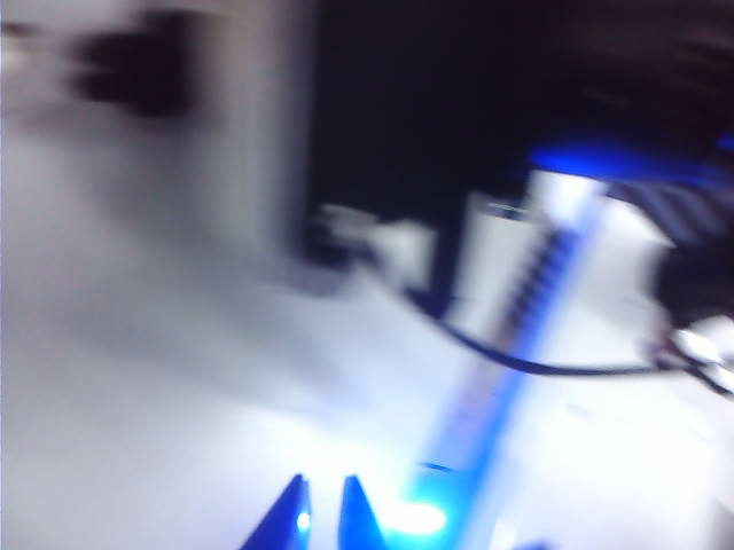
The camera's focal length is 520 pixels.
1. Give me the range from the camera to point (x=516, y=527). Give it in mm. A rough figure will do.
about 274 millimetres
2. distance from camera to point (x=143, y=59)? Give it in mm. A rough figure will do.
about 237 millimetres
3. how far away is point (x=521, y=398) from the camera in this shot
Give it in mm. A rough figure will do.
about 303 millimetres
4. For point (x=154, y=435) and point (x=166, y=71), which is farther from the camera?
point (x=166, y=71)
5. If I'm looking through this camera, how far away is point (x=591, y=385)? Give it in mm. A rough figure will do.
about 335 millimetres
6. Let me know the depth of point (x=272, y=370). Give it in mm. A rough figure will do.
about 230 millimetres
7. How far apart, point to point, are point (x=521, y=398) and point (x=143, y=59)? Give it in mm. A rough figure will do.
about 263 millimetres
